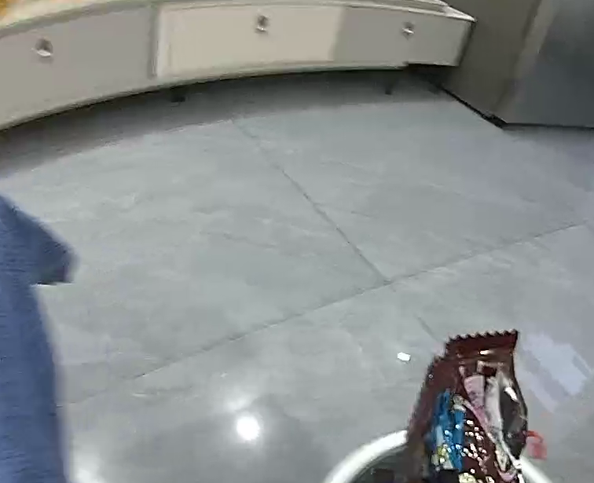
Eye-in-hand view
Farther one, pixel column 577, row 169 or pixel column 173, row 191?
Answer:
pixel column 577, row 169
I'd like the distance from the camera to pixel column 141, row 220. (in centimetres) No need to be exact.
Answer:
106
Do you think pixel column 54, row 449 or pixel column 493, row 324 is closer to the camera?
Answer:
pixel column 54, row 449
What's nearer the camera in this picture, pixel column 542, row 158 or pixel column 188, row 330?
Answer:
pixel column 188, row 330
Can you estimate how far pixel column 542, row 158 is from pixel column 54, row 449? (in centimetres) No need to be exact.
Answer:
183
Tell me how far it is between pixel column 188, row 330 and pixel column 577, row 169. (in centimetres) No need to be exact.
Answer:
158
